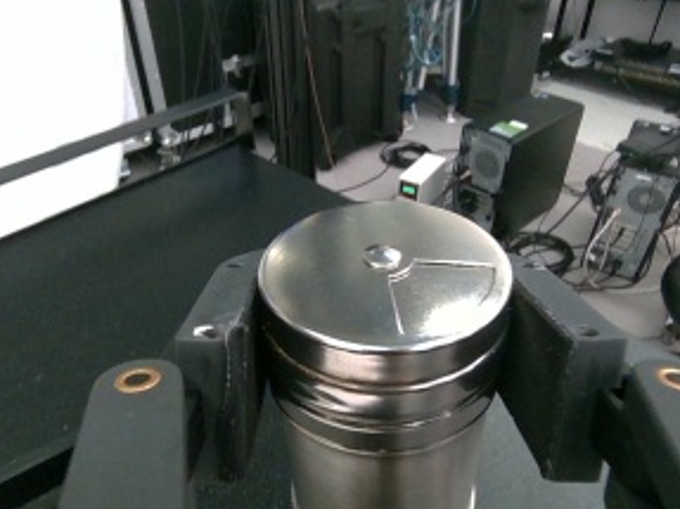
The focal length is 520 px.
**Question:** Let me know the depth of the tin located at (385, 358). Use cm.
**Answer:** Maybe 6.5 cm.

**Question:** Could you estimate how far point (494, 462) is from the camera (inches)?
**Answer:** I'd say 5.7 in.

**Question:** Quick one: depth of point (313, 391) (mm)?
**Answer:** 71 mm from the camera.

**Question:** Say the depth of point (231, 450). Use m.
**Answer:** Close to 0.074 m.

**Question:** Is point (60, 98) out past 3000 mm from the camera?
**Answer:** No.

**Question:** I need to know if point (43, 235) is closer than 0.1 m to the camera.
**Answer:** No.

